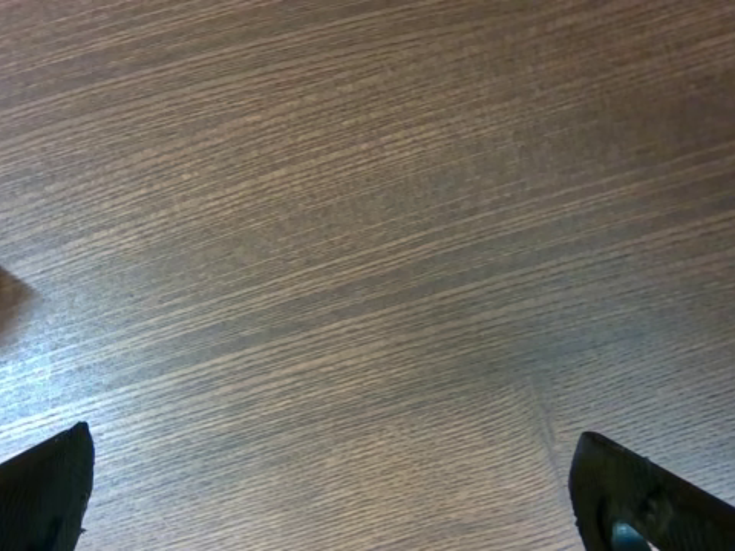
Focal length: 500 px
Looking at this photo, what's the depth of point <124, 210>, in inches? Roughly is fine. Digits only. 8
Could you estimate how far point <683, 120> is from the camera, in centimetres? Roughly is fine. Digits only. 23
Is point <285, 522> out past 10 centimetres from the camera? Yes
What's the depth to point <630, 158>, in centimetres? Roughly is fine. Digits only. 22
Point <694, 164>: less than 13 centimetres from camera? No
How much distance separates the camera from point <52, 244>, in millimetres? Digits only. 207
